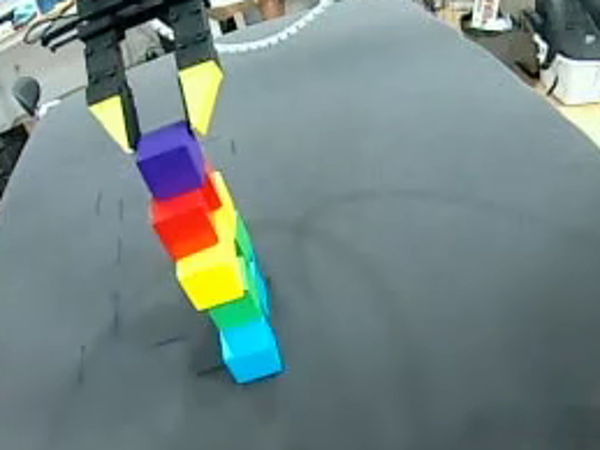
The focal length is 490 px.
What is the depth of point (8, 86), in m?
2.576
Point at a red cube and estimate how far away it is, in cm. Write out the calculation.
Location: (181, 219)
Edge pixels: (179, 196), (203, 249)
Size in the image = sqrt((203 - 179)^2 + (249 - 196)^2) = 58 px
True size: about 3.3 cm
Depth = focal length * true size / size in the image = 490 * 3.3 / 58 = 27.9 cm
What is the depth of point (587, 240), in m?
0.343
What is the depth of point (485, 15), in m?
1.750
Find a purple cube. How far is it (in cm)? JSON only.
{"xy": [172, 161], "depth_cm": 24.1}
